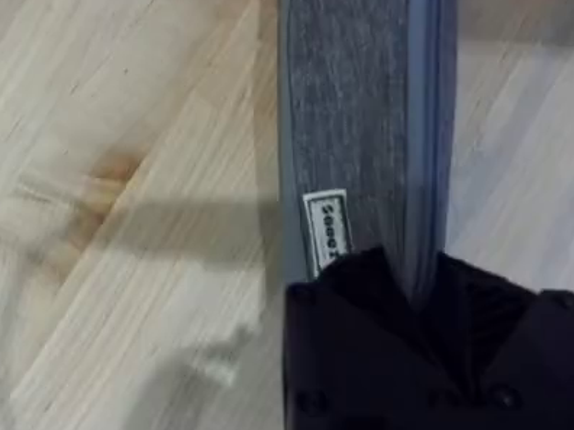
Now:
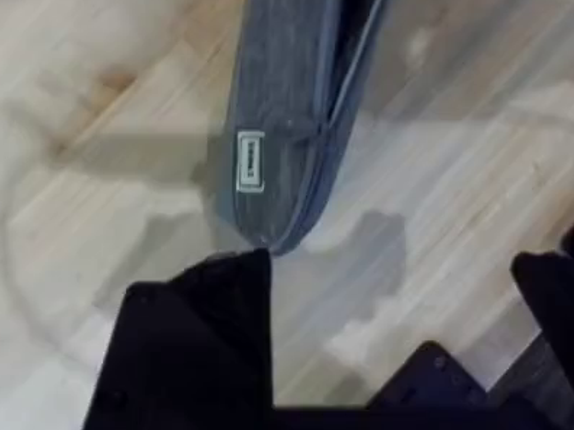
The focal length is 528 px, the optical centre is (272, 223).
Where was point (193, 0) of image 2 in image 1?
[197, 39]
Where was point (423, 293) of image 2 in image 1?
out of view
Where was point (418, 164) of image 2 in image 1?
[555, 180]
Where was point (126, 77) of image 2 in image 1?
[130, 162]
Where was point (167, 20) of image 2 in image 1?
[169, 74]
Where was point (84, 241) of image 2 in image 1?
[117, 394]
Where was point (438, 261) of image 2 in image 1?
out of view
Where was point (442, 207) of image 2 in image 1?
out of view
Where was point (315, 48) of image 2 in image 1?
[388, 40]
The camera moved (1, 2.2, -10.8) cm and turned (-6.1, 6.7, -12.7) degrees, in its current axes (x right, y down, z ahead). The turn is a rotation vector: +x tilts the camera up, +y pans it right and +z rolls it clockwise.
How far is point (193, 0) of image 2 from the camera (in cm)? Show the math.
Match in image 1: (197, 39)
Lens distortion: small
With the camera's turn undone = (197, 39) rotated by (6.1, -6.7, 12.7) degrees = (180, -51)
Parallax in y = -51 - 0 = -51 px
Pixels from centre = -51 - 223 = -274 px
Depth = (focal length * move down - pixels from centre * move ahead) / parallax = (528 * 2.2 - (-274) * (-10.8)) / (-51) = (1161.6 - 2959.2) / (-51) = -1797.6 / (-51) = 35.2 cm
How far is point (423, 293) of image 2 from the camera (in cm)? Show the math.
Match in image 1: out of view, so can't triangulate
Depth by eye ≈ 40.7 cm
